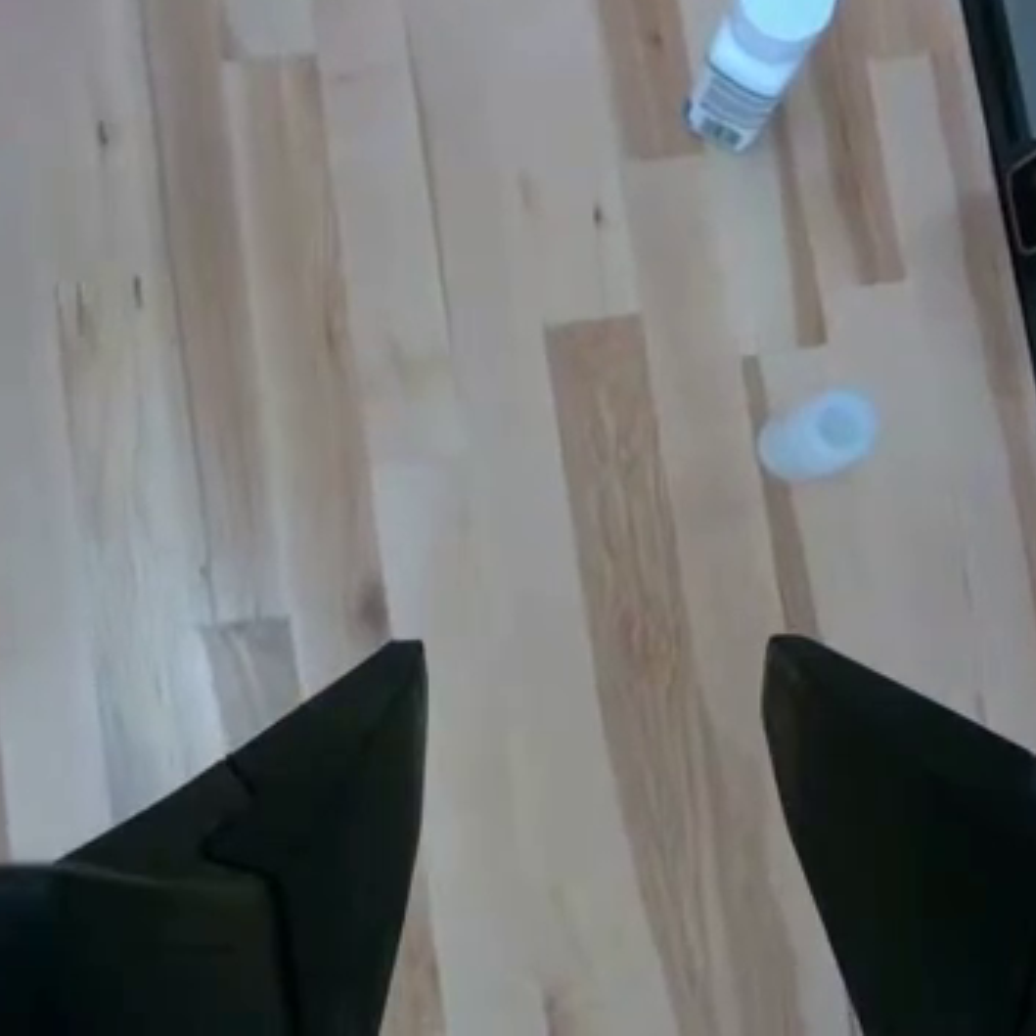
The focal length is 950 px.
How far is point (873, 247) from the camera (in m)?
0.46
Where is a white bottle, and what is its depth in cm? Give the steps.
Location: (776, 22)
Opposite edges: (714, 35), (797, 72)
Size in the image = √((797 − 714)² + (72 − 35)²) = 91 px
Physical size ≈ 3.8 cm
Distance from the camera = focal length × physical size / size in the image = 950 × 3.8 / 91 = 39.7 cm
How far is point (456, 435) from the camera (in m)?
0.44
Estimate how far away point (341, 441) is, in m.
0.43
